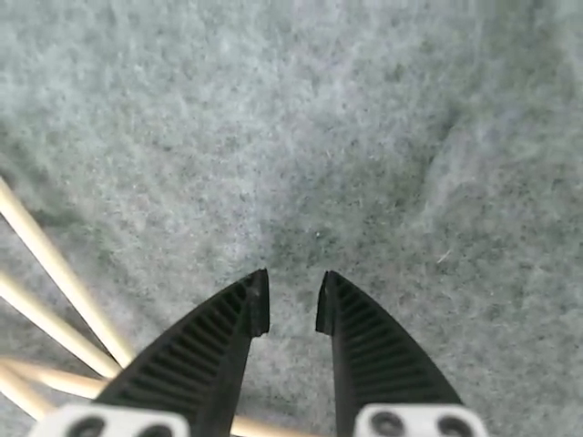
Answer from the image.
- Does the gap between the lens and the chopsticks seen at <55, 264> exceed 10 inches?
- nope
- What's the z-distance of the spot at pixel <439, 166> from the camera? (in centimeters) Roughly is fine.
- around 13 centimeters
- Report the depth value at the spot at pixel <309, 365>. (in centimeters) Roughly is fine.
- around 14 centimeters
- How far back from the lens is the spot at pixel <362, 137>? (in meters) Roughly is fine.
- around 0.13 meters
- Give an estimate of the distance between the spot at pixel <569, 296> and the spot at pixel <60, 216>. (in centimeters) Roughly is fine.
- around 17 centimeters
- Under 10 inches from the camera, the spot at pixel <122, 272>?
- yep
